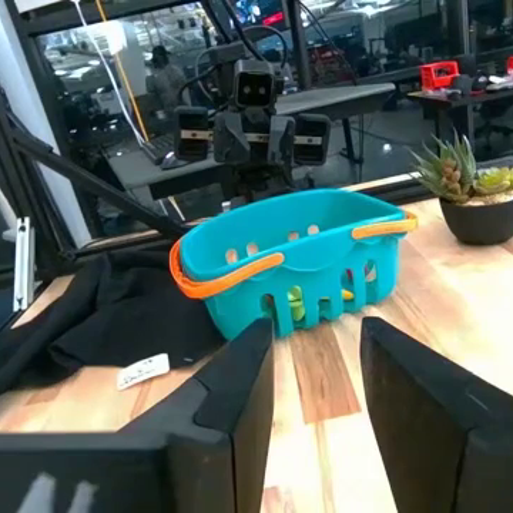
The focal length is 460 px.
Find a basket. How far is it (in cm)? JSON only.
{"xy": [288, 261], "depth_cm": 39.7}
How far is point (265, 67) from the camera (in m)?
0.55
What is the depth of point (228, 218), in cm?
53.2
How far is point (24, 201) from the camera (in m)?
0.71
